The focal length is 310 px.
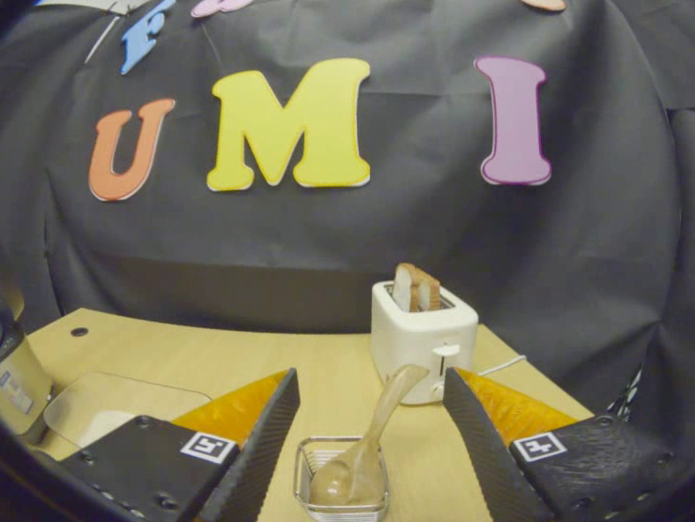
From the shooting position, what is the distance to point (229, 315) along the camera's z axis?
663 mm

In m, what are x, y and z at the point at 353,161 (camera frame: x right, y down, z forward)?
(0.010, -0.215, 0.562)

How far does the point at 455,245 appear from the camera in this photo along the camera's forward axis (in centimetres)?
58.0

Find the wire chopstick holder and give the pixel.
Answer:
(342, 512)

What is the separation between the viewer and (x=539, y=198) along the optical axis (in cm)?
52.9

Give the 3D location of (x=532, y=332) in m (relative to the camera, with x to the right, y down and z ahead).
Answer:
(0.423, 0.187, 0.604)

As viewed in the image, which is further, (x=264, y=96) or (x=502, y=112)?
(x=264, y=96)

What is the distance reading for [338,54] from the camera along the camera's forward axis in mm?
529

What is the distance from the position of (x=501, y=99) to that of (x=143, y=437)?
69.0 centimetres

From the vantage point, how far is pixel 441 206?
21.92 inches

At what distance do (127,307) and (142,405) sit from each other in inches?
18.37

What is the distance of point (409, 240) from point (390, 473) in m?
0.45

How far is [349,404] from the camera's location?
40.9 centimetres

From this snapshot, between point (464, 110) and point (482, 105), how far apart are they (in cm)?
4.0

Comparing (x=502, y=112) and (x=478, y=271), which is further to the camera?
(x=478, y=271)

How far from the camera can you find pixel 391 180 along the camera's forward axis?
0.56 m

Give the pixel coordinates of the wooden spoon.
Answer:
(362, 461)

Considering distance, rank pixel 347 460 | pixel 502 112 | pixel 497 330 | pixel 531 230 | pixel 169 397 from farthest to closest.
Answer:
1. pixel 497 330
2. pixel 531 230
3. pixel 502 112
4. pixel 169 397
5. pixel 347 460

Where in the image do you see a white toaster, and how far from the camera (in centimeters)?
[424, 337], 36.4 centimeters

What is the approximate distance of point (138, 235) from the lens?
2.067 ft
